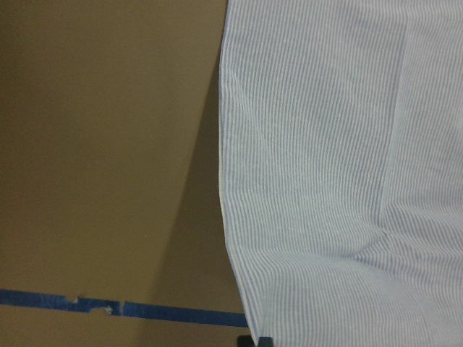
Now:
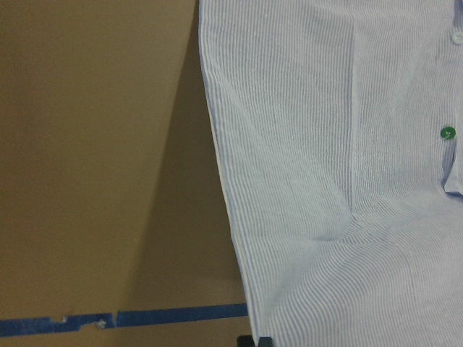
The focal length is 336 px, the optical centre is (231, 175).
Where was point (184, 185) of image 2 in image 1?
[198, 189]
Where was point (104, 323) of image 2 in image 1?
[111, 310]
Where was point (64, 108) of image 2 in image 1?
[89, 110]
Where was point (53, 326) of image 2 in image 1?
[67, 305]
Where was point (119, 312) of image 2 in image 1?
[126, 302]
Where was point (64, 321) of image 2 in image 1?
[76, 302]
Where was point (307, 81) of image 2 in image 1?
[343, 88]
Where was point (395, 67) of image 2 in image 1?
[461, 73]
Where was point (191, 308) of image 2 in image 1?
[196, 310]
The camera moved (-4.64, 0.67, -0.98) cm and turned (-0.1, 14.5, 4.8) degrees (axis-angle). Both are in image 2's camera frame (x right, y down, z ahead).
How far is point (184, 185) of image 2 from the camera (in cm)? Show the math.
Same point in image 1: (198, 189)
Lens distortion: small
Without the rotation = (198, 189) rotated by (0.1, -14.5, -4.8) degrees = (109, 196)
Disparity in x = 109 - 184 = -75 px
Pixels from centre = 109 - 231 = -122 px
Depth = (focal length * move right - pixels from centre * move ahead) / disparity = (336 * (-4.64) - (-122) * (-0.98)) / (-75) = (-1559.04 - 119.56) / (-75) = -1678.6 / (-75) = 22.4 cm
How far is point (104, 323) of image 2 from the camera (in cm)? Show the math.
Same point in image 1: (111, 310)
Lens distortion: small
Without the rotation = (111, 310) rotated by (0.1, -14.5, -4.8) degrees = (18, 342)
Disparity in x = 18 - 104 = -86 px
Pixels from centre = 18 - 231 = -213 px
Depth = (focal length * move right - pixels from centre * move ahead) / disparity = (336 * (-4.64) - (-213) * (-0.98)) / (-86) = (-1559.04 - 208.74) / (-86) = -1767.78 / (-86) = 20.6 cm
